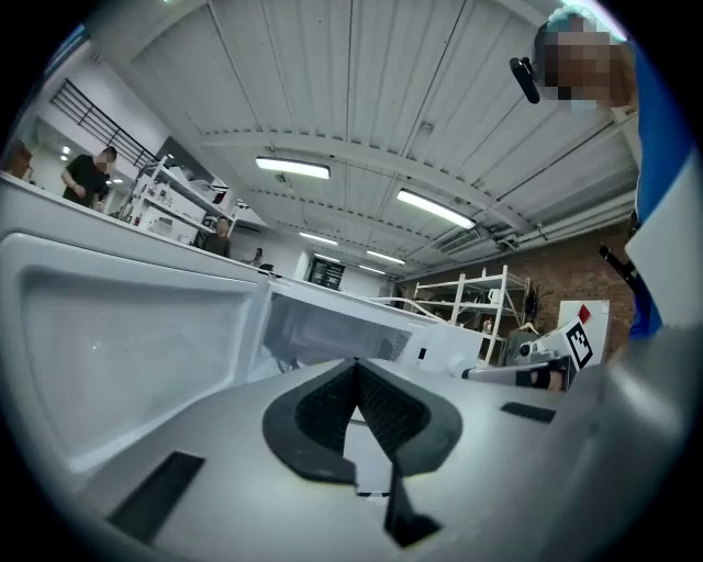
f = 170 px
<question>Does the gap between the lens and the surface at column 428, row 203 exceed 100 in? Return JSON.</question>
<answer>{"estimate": false}</answer>
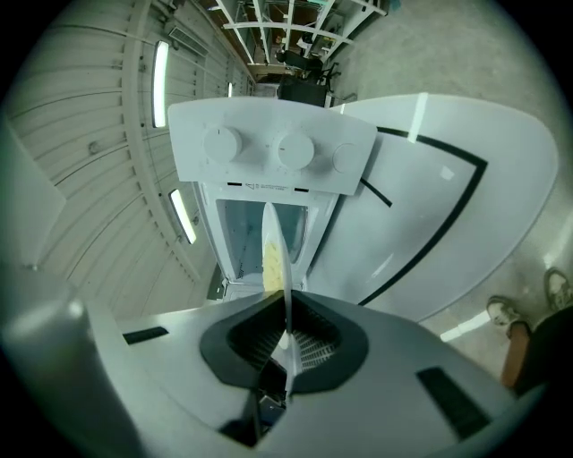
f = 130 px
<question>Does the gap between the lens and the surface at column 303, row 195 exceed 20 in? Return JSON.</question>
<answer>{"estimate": false}</answer>
